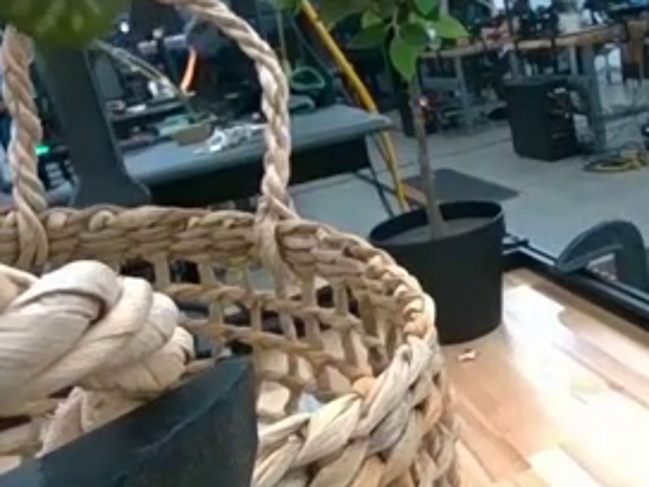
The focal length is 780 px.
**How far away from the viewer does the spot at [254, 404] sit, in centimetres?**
The camera is 10.8 centimetres from the spot at [254, 404].

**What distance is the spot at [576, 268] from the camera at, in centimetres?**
The camera is 70.8 centimetres from the spot at [576, 268].

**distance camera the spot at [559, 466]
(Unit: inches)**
It's 16.6 inches away.

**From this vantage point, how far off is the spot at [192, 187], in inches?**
I'd estimate 47.3 inches.

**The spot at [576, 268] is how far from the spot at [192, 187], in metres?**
They're about 0.660 metres apart.

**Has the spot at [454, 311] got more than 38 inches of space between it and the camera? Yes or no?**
no

